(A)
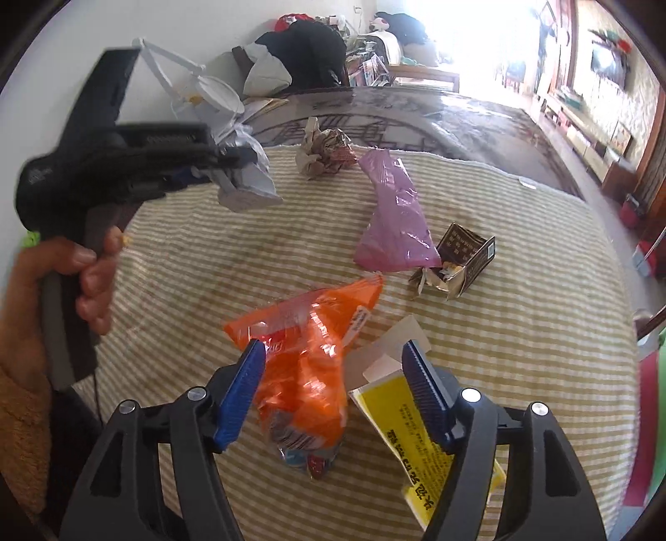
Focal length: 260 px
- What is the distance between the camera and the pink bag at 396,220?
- The pink bag at 396,220 is at a depth of 0.190 m.
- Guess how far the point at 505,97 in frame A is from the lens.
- Relative to the camera, the point at 505,97 in frame A sits at a depth of 1.222 m.
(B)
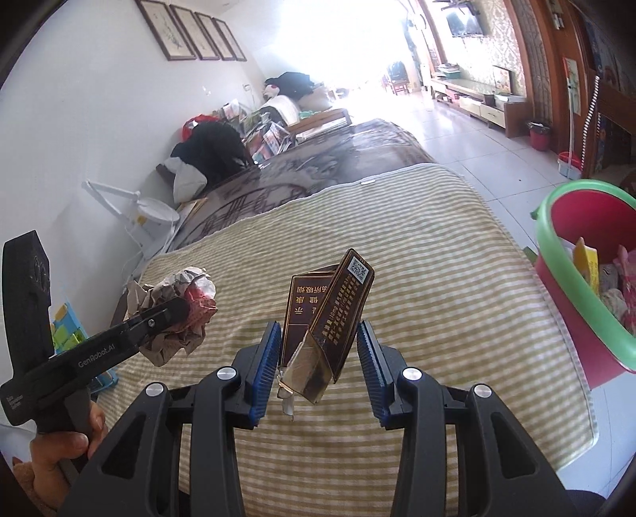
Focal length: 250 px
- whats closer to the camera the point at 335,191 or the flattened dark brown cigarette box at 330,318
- Between the point at 335,191 and the flattened dark brown cigarette box at 330,318, the one more in the foreground is the flattened dark brown cigarette box at 330,318.
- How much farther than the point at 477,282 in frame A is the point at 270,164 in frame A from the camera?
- From the camera, the point at 270,164 in frame A is more distant than the point at 477,282 in frame A by 0.157 m.
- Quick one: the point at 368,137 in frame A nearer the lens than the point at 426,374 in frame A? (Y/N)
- N
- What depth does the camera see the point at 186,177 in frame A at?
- The depth of the point at 186,177 in frame A is 0.175 m.
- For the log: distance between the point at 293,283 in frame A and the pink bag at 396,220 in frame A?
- Taking depth into account, the point at 293,283 in frame A and the pink bag at 396,220 in frame A are 0.102 m apart.
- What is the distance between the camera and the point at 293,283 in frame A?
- Seen from the camera, the point at 293,283 in frame A lies at a depth of 0.225 m.
